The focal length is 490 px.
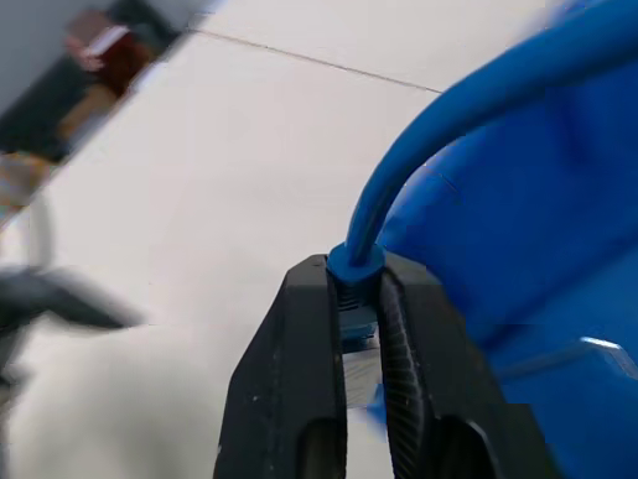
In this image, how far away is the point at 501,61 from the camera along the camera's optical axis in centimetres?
5.5

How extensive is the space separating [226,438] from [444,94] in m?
0.051

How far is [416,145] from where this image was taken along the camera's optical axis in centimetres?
6.5

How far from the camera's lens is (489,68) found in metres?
0.056

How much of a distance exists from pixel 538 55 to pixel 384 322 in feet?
0.160

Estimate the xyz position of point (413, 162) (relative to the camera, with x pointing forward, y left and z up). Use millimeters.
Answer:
(67, -13, 10)

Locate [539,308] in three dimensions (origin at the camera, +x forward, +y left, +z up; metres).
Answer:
(0.211, -0.093, -0.029)

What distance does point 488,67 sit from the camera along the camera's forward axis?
0.056 m

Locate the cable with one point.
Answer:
(456, 126)

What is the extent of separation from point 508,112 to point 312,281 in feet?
0.132

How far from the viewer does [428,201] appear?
0.533ft

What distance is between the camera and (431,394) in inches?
2.42

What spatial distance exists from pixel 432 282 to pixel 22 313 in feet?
0.596

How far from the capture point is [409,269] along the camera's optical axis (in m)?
0.088

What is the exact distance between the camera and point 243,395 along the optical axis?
65 millimetres
